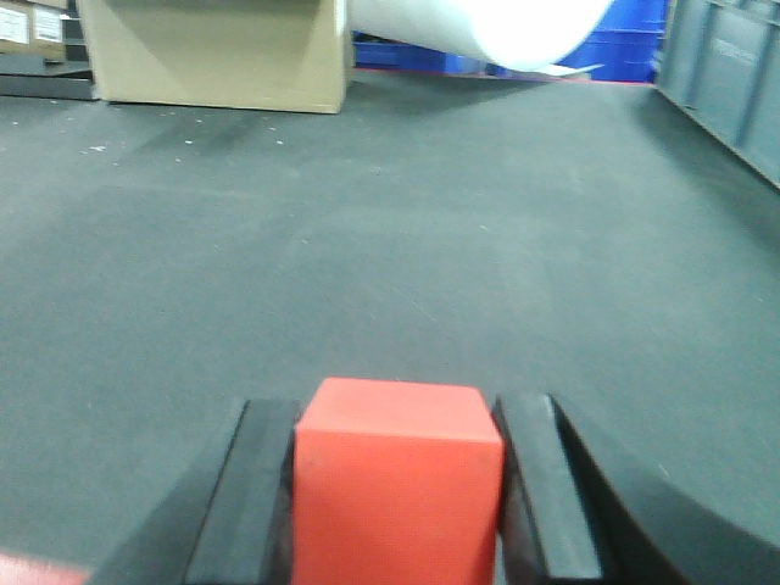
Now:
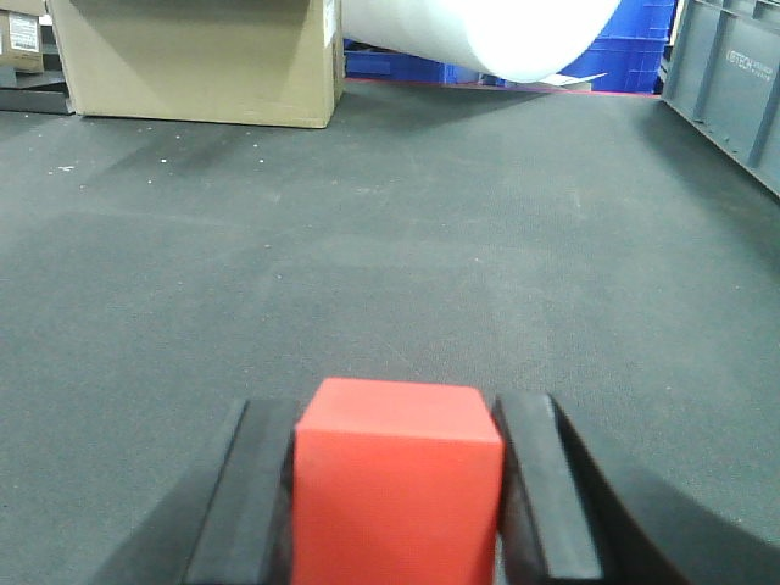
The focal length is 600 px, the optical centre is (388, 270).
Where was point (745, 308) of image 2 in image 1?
[726, 268]
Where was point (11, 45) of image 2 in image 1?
[35, 36]
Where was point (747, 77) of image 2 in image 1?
[733, 64]
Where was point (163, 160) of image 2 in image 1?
[188, 141]
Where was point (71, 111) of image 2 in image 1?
[96, 97]
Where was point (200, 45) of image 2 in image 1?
[220, 35]
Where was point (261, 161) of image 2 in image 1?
[279, 142]
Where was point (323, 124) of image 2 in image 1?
[335, 110]
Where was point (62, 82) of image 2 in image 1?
[88, 70]
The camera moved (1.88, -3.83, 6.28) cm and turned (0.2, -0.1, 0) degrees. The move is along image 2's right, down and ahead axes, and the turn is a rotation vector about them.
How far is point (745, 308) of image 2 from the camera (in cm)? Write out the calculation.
Same point in image 1: (726, 268)
Lens distortion: small
Corrected for the turn = (726, 268) rotated by (-0.2, 0.1, 0) degrees = (727, 270)
Shift in y = 270 − 308 = -38 px
Pixels from centre = 270 − 270 = 0 px
Depth = (focal length × move down − pixels from centre × move ahead) ÷ shift = (600 × (-3.83) − 0 × 6.28) ÷ (-38) = (-2298 − 0) ÷ (-38) = -2298 ÷ (-38) = 60.5 cm
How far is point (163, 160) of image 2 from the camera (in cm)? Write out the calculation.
Same point in image 1: (188, 141)
Lens distortion: small
Corrected for the turn = (188, 141) rotated by (-0.2, 0.1, 0) degrees = (189, 143)
Shift in x = 189 − 163 = 26 px
Pixels from centre = 189 − 388 = -199 px
Depth = (focal length × move right − pixels from centre × move ahead) ÷ shift = (600 × 1.88 − (-199) × 6.28) ÷ 26 = (1128 − (-1249.72)) ÷ 26 = 2377.72 ÷ 26 = 91.5 cm
